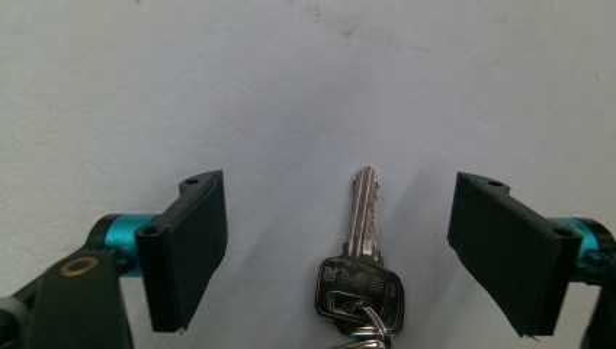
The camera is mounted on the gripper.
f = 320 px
### Which is further off, the spot at (558,240) or the spot at (227,319)?
The spot at (227,319) is farther.

### For my depth test, please say which of the spot at (546,61) and the spot at (353,333) is the farther object.
The spot at (546,61) is the more distant one.

### camera to the spot at (92,32) distance pls
(Unit: cm)
Approximately 12.9 cm.

### Can you tell how far the spot at (506,298) is from the camera? (Unit: cm)
The depth is 7.4 cm.

### Camera-to-spot at (548,140) range? (Unit: cm)
12.3 cm, roughly.

### If you measured straight from the spot at (558,240) to the spot at (546,61) with a ruler, what would you get? (Unit: cm)
That's roughly 10.5 cm.

